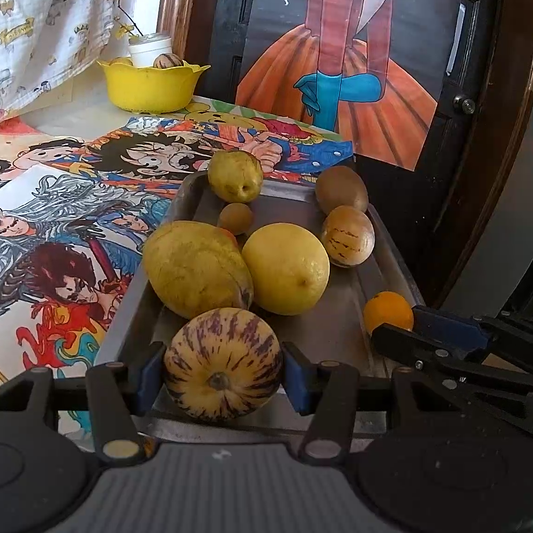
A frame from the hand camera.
If this photo were turned upside down, would the white jar show up to the left or right of the small orange fruit at (387, 307)? right
Of two statements, 'the white jar is left of the centre' and 'the white jar is right of the centre', which is true, the first or the second? the first
If a sheet slid horizontally across the camera's lens and covered the dark poster before the striped round fruit at (223, 363), which side did it come in from, left or right? right
Sweeping the dark poster closer to the striped round fruit at (223, 363): fingers go on which side of the dark poster, right or left, in the camera view? right
Sorting items by how far they are from the camera, closest first, does the small orange fruit at (387, 307) come after the white jar? no
Would the camera flash's light be weaker by the time it reached the white jar than at the striped round fruit at (223, 363)? yes
